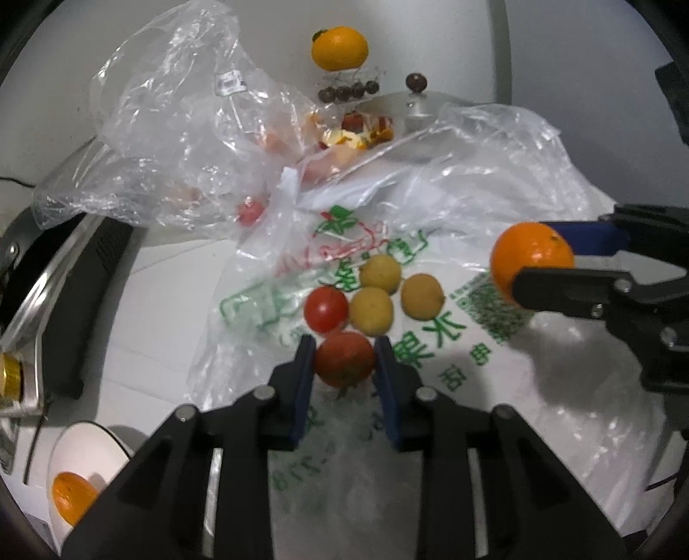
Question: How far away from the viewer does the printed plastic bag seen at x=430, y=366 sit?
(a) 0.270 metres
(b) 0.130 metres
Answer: b

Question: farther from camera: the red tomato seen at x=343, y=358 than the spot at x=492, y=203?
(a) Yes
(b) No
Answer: b

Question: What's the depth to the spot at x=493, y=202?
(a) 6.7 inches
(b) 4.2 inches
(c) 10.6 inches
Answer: a

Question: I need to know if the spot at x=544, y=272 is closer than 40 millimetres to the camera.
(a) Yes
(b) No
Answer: b

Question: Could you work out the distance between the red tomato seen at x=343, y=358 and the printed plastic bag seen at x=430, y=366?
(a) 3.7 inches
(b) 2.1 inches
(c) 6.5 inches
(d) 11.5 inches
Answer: b

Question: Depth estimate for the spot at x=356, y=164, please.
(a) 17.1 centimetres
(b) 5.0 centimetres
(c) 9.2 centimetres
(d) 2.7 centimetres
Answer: a

